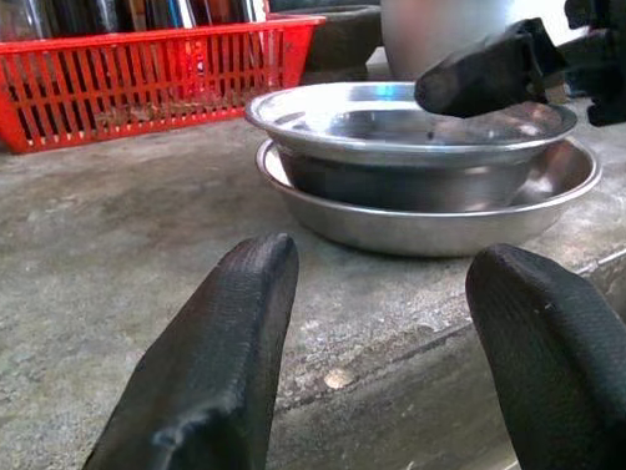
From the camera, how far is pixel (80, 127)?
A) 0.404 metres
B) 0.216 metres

A) 0.404 metres

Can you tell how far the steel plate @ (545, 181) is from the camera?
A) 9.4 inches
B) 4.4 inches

A) 9.4 inches

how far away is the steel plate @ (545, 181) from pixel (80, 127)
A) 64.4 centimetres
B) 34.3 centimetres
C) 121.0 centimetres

B) 34.3 centimetres

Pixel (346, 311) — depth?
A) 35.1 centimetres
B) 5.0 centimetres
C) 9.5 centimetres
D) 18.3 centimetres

D) 18.3 centimetres

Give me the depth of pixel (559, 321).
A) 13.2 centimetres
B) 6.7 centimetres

B) 6.7 centimetres

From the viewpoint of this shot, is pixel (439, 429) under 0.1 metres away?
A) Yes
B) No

B) No

